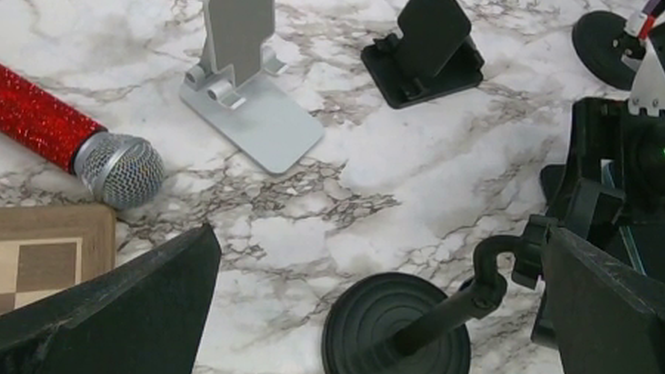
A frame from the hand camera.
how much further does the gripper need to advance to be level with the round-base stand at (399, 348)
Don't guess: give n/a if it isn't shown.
8 centimeters

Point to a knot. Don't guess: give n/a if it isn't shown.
n/a

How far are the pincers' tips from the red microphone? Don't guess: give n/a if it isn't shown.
35 centimeters

